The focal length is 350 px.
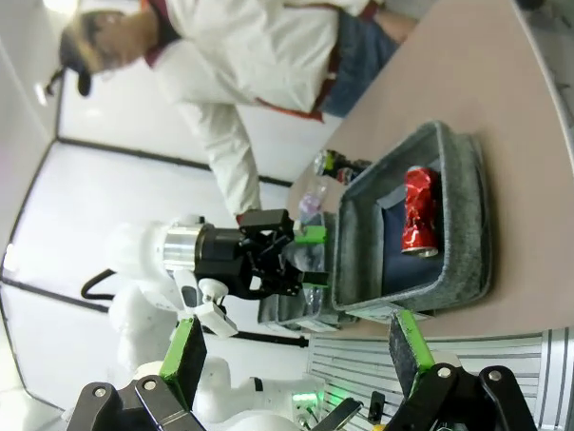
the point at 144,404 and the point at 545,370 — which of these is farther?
the point at 545,370

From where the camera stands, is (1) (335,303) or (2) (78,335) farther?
(2) (78,335)

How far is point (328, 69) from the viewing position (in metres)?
0.849

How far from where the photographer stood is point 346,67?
2.784 feet

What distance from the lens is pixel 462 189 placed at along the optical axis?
354 mm

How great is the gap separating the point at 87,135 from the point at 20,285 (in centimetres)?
95.1

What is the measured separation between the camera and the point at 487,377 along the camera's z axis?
85 mm

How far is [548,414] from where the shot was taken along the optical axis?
28.5 centimetres

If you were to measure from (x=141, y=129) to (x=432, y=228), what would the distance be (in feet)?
5.903

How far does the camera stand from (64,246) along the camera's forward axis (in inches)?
60.03

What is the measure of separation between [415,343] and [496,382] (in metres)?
0.034

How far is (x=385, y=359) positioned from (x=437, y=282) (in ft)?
1.663

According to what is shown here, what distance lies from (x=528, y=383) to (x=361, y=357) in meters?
0.560

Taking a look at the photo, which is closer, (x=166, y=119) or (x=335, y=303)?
(x=335, y=303)

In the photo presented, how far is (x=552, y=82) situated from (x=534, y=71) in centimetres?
3.1

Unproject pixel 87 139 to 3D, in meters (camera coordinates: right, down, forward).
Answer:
(-1.210, -0.468, 1.827)

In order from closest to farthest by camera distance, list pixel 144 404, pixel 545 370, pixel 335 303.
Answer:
pixel 144 404, pixel 545 370, pixel 335 303

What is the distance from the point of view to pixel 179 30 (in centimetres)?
77.7

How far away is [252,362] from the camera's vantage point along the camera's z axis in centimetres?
157.4

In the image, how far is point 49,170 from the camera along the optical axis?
168.9 cm

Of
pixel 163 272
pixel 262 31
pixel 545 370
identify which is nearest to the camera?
pixel 545 370

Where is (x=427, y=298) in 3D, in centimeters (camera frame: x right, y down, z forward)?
(15.6, 9.2, 35.6)

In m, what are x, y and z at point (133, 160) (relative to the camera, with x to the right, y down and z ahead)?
(-0.919, -0.334, 1.915)
